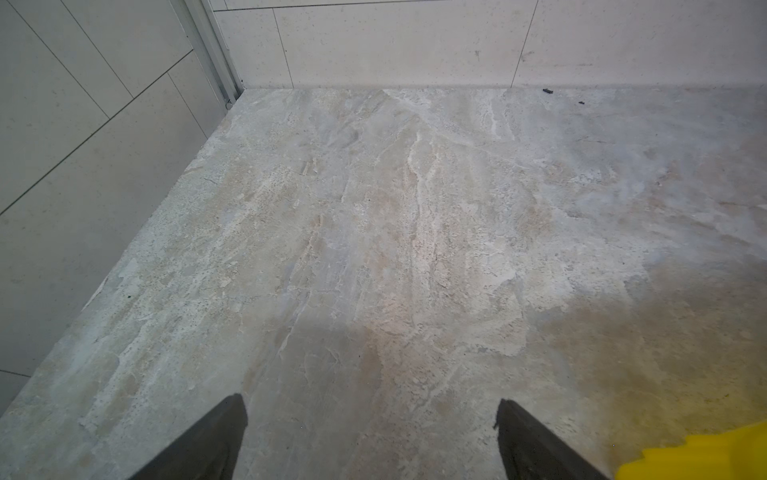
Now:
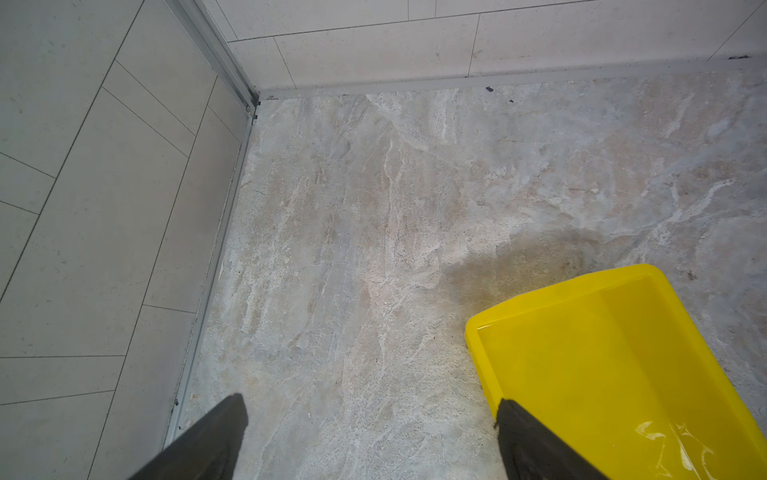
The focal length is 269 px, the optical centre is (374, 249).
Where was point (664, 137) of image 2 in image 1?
out of view
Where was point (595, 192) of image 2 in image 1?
[765, 209]
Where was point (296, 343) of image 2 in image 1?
hidden
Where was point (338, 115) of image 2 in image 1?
[346, 105]
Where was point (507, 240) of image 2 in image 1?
[642, 273]
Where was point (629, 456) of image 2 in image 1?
out of view
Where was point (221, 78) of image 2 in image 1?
[199, 54]
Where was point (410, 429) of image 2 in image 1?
out of view
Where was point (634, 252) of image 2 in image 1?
out of view
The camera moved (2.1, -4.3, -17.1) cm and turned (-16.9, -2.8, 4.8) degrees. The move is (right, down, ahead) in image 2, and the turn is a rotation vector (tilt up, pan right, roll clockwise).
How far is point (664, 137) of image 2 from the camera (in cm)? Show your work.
In image 1: out of view, so can't triangulate
Depth by eye ≈ 34.7 cm
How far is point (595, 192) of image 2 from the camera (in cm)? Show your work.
In image 1: (765, 209)
Lens distortion: small
With the camera's turn undone = (765, 209) rotated by (16.9, 2.8, -4.8) degrees = (853, 72)
Parallax in x = 853 - 595 = 258 px
Pixels from centre = 853 - 374 = 479 px
Depth = (focal length * move right - pixels from centre * move ahead) / parallax = (269 * 2.1 - 479 * (-17.1)) / 258 = (564.9 - (-8190.9)) / 258 = 8755.8 / 258 = 33.9 cm
